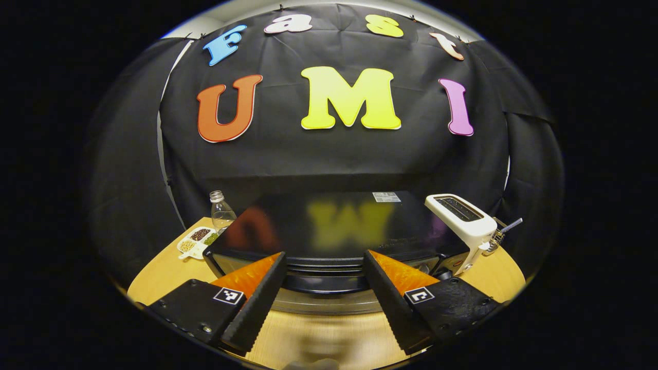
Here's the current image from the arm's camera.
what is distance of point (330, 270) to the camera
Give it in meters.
About 0.130 meters
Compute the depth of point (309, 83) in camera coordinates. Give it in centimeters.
About 44.3 centimeters
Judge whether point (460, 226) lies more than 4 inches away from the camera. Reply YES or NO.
YES
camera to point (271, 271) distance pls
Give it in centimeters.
About 10.1 centimeters
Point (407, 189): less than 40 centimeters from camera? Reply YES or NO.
NO
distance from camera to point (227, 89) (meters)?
About 0.431 meters
